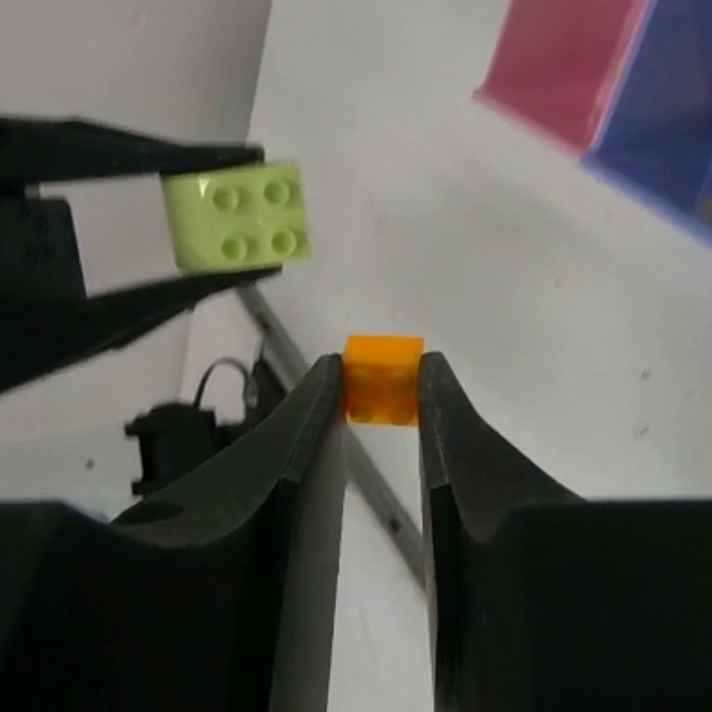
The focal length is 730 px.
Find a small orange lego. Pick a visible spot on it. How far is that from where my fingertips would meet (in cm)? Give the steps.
Where the fingertips would meet: at (385, 369), depth ≈ 14.9 cm
Small orange lego: at (380, 366), depth ≈ 14.3 cm
Forward = object depth - fingertip depth = 14.3 - 14.9 = -0.6 cm
Right of the fingertips ≈ -0.1 cm
Down from the fingertips ≈ -0.1 cm
Total distance = √(forward² + right² + down²) = √((-0.6)² + (-0.1)² + (-0.1)²) = 0.6 cm
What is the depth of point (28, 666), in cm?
3.1
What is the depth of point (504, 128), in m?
0.42
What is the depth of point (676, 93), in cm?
27.4
